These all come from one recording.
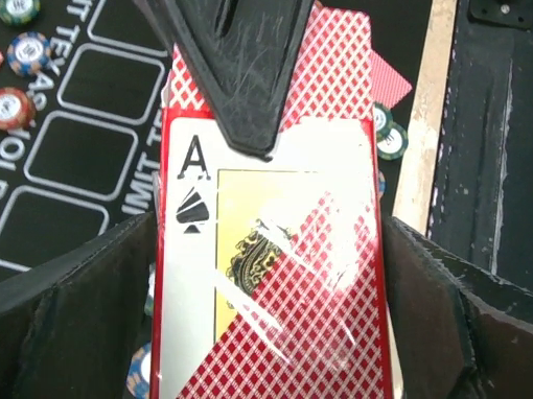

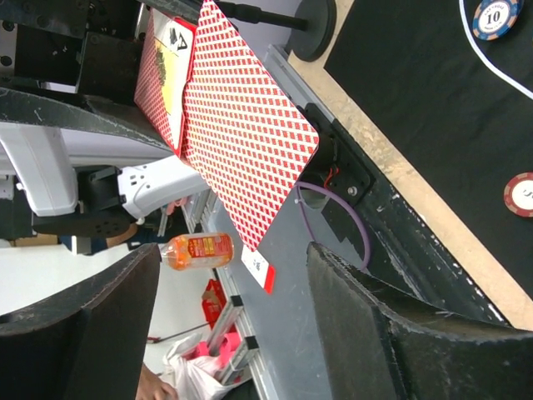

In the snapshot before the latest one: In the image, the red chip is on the left.
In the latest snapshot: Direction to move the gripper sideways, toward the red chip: right.
